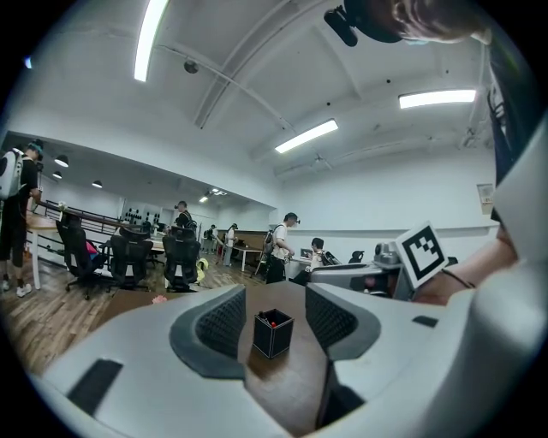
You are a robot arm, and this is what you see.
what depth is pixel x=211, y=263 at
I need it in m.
4.356 meters
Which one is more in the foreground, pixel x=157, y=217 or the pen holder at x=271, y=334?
the pen holder at x=271, y=334
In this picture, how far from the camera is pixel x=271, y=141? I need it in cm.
285.5 centimeters
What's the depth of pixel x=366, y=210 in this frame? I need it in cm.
240.8 centimeters
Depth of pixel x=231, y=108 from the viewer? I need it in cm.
201.3 centimeters
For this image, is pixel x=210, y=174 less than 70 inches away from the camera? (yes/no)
no
